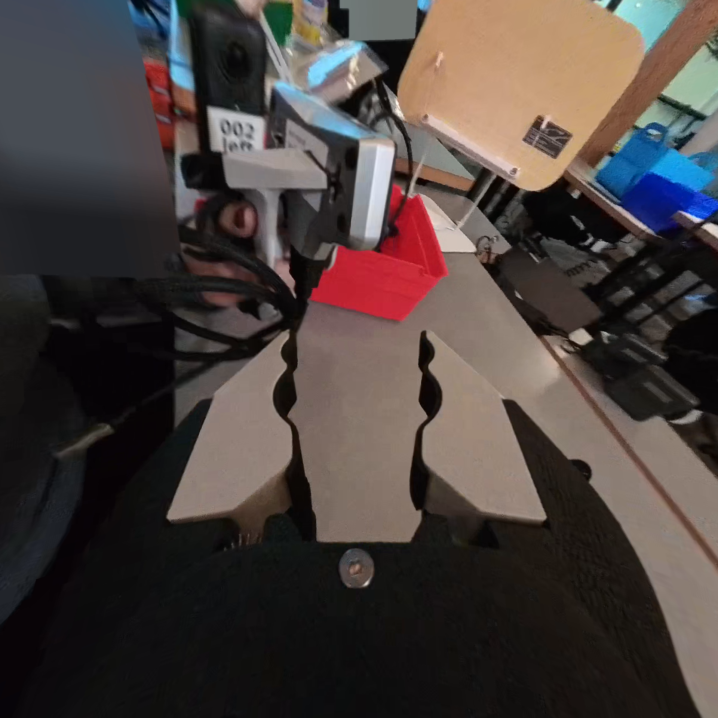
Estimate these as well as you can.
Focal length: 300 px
quick q: pixel (345, 444) under 10 centimeters from the cam? (Y/N)
N
Which is farther from the spot the photo was taken from, pixel (595, 112) or pixel (336, 337)?
pixel (595, 112)
Say which is more distant from the camera: pixel (122, 468) or pixel (181, 19).
pixel (181, 19)
Now determine: pixel (581, 259) or pixel (413, 274), which is farther from the camera?
pixel (581, 259)
